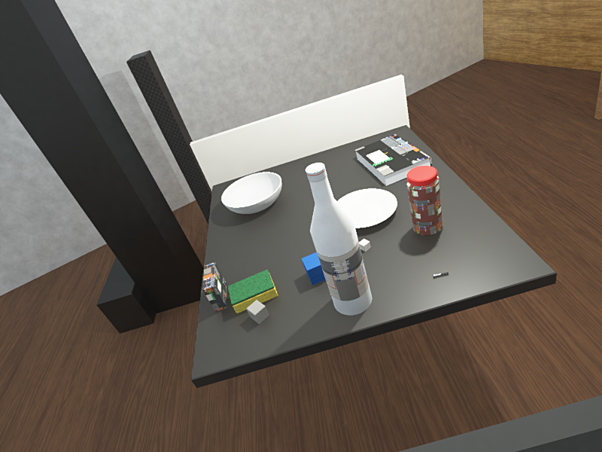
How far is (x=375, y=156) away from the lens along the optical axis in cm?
115.8

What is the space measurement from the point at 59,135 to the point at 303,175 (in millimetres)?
1009

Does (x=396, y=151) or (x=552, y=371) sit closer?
(x=396, y=151)

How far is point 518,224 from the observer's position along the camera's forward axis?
1.921 metres

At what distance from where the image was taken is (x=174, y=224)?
81.54 inches

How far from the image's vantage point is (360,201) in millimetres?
1043

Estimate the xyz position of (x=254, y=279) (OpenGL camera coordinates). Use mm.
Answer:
(-100, -117, -869)

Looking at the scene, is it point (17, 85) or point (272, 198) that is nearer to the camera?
point (272, 198)

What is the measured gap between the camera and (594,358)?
1.333m

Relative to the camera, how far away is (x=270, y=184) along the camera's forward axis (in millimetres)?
1217

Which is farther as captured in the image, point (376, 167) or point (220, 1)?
point (220, 1)

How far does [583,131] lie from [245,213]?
7.555ft

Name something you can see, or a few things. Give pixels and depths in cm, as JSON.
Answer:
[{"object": "bottle", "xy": [337, 247], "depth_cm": 66.2}, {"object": "bowl", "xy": [252, 193], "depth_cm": 123.1}, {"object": "jar", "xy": [424, 200], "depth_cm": 81.7}, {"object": "block", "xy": [257, 312], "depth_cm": 79.2}]

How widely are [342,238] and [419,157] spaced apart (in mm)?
542

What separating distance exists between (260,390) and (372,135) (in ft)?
3.473

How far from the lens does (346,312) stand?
2.485 ft

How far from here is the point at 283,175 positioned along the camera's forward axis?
129.5 centimetres

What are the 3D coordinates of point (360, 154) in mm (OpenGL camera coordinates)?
(176, 214, -1194)
